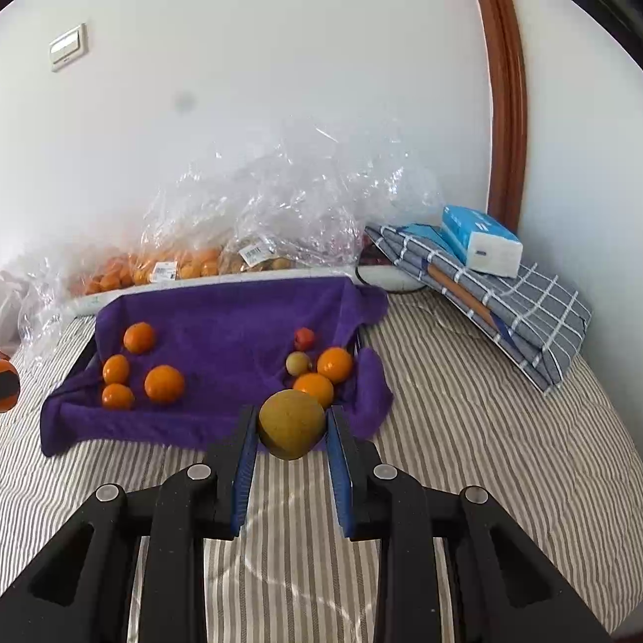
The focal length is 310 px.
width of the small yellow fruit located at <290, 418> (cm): 2.6
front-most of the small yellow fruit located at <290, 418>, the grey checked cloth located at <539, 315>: small yellow fruit
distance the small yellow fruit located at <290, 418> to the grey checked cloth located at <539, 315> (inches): 14.5
